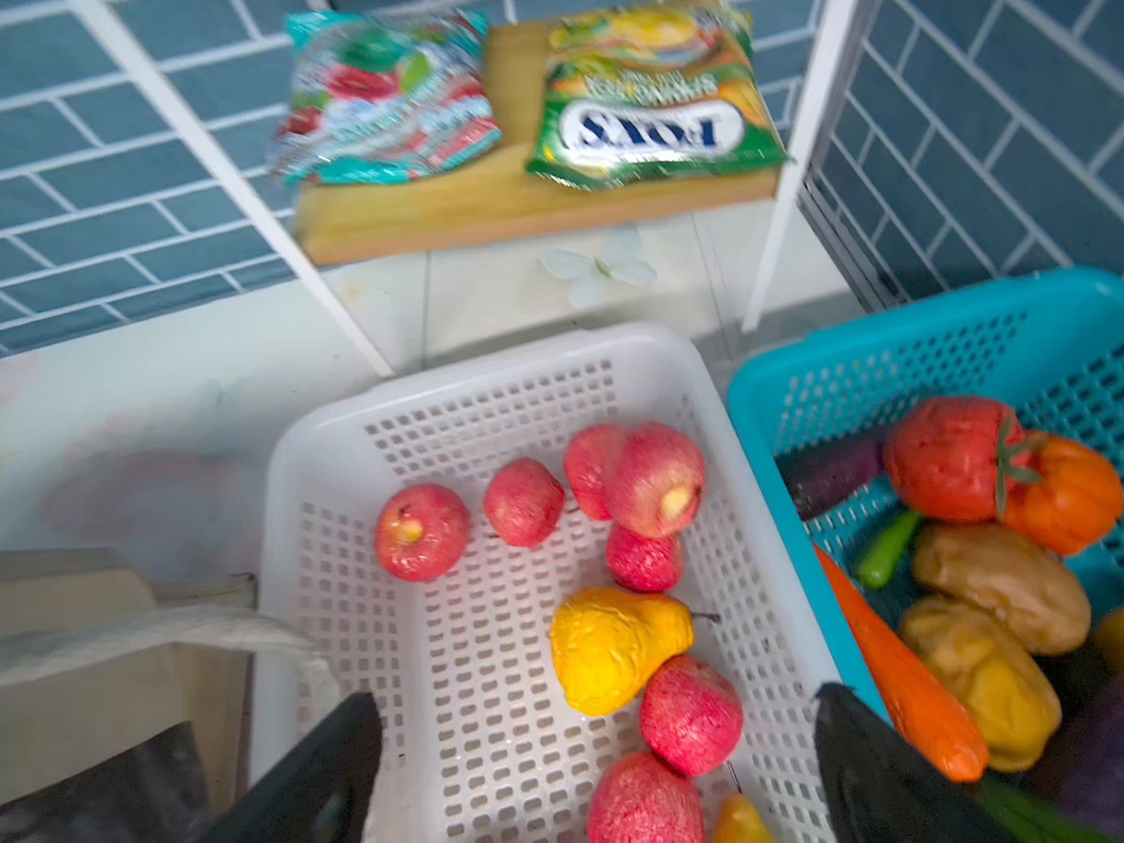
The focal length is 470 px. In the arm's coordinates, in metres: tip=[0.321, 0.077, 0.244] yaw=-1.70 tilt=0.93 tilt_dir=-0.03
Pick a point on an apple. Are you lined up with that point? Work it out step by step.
Apple: pixel (689, 711)
Spot straight below the gripper: (626, 696)
Gap right in the picture ~ 0.032 m
Gap up in the picture ~ -0.007 m
Picture right, in the arm's axes = (cos(yaw), sin(yaw)) = (cos(-1.70), sin(-1.70)) = (-0.129, -0.992)
Picture up, in the arm's axes = (-sin(yaw), cos(yaw)) = (0.992, -0.129)
Move = gap right * picture right + gap up * picture up = 0.032 * (-0.129, -0.992) + (-0.007) * (0.992, -0.129) = (-0.011, -0.031) m
Target = tip + move = (0.321, 0.077) + (-0.011, -0.031) = (0.310, 0.046) m
Length of the move = sqrt((-0.011)**2 + (-0.031)**2) = 0.033 m
Lined up (within 0.02 m)? 0.033 >= 0.02, so no
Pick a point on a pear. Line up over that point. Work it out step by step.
Pear: pixel (610, 645)
Spot straight below the gripper: (626, 696)
Gap right in the picture ~ -0.007 m
Gap up in the picture ~ 0.022 m
Picture right, in the arm's axes = (cos(yaw), sin(yaw)) = (cos(-1.70), sin(-1.70)) = (-0.129, -0.992)
Picture up, in the arm's axes = (-sin(yaw), cos(yaw)) = (0.992, -0.129)
Move = gap right * picture right + gap up * picture up = -0.007 * (-0.129, -0.992) + 0.022 * (0.992, -0.129) = (0.023, 0.004) m
Target = tip + move = (0.321, 0.077) + (0.023, 0.004) = (0.344, 0.081) m
Length of the move = sqrt(0.023**2 + 0.004**2) = 0.023 m
Lined up before the move (within 0.02 m)? 0.023 >= 0.02, so no
